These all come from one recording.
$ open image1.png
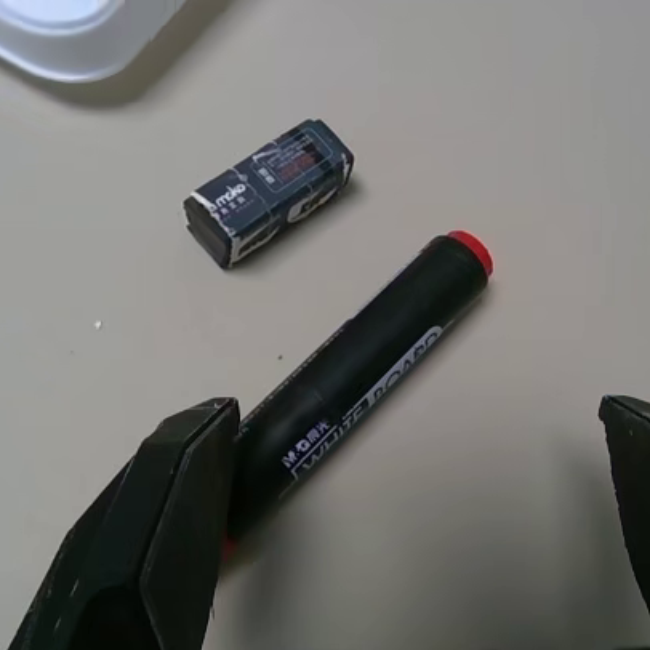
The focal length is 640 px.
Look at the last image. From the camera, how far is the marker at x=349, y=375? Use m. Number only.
0.143
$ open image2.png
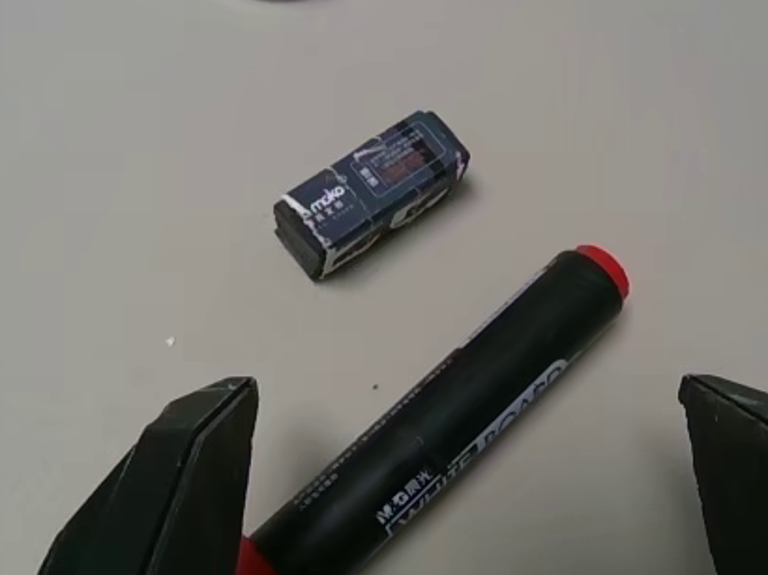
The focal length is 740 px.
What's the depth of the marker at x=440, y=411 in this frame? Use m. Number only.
0.143
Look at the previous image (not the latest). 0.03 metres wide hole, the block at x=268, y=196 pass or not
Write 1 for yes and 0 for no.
1
